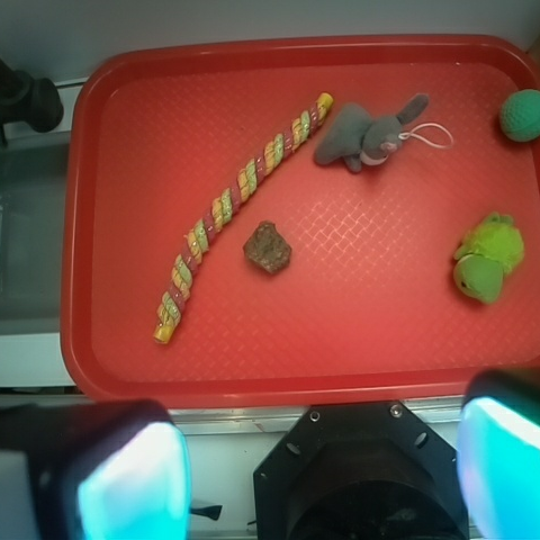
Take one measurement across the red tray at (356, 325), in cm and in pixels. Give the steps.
Physical size ≈ 29.5 cm
Edges: (309, 40), (327, 400)
Size in pixels = √((327 − 309)² + (400 − 40)²) = 360 px
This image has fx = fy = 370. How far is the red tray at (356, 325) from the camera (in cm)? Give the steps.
Depth = focal length × physical size / size in pixels = 370 × 29.5 / 360 = 30.3 cm
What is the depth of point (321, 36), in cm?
31.2
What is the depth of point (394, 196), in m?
0.30
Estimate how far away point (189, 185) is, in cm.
30.3
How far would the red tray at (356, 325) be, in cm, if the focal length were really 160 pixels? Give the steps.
Depth = focal length × physical size / size in pixels = 160 × 29.5 / 360 = 13.1 cm
